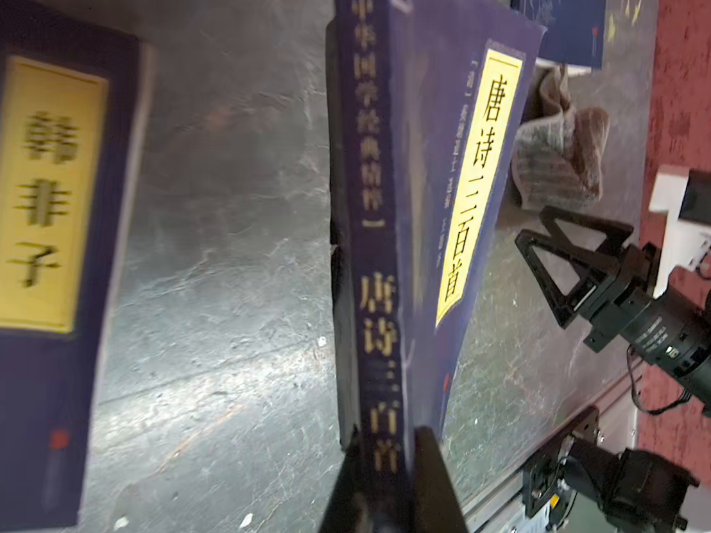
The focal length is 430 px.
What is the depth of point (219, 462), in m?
0.27
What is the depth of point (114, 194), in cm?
17.2
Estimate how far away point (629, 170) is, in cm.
68.4
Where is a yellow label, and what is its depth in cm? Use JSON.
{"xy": [46, 152], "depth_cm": 16.0}
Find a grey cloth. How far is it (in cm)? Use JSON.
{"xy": [559, 141], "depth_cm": 45.9}
